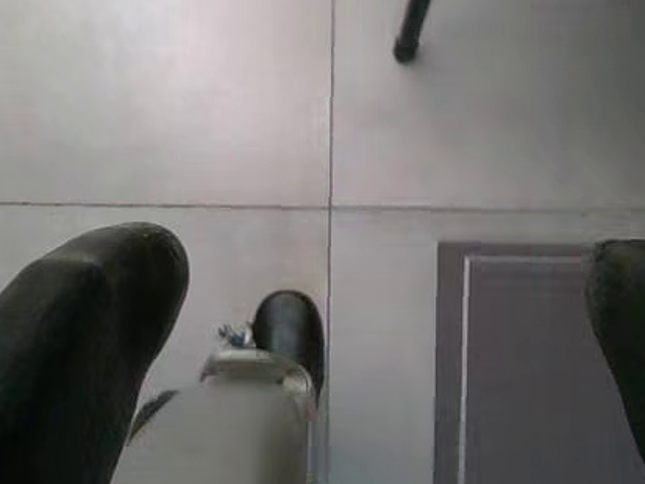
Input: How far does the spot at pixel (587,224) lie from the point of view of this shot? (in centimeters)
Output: approx. 61.5 centimeters
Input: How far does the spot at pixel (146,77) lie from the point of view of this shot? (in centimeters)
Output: approx. 60.8 centimeters
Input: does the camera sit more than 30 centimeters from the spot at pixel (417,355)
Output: yes
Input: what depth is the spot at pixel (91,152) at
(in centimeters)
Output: approx. 62.0 centimeters
